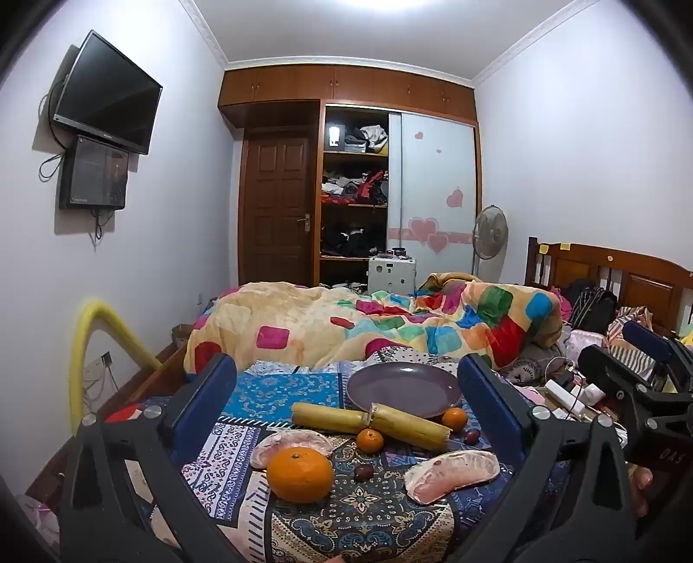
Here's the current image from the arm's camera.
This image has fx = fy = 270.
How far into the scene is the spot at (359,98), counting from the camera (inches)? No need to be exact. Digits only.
79
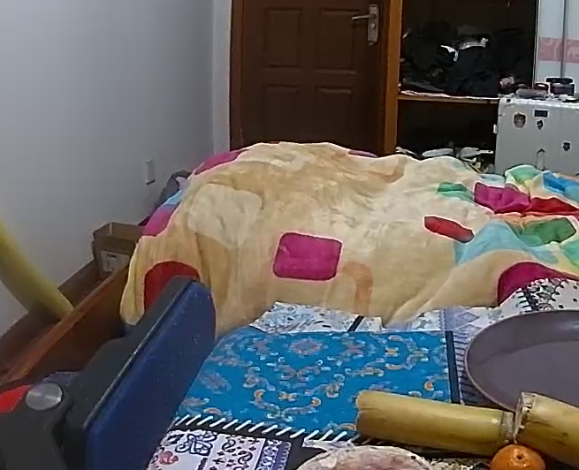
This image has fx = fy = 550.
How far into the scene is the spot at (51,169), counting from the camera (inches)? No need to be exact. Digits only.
62
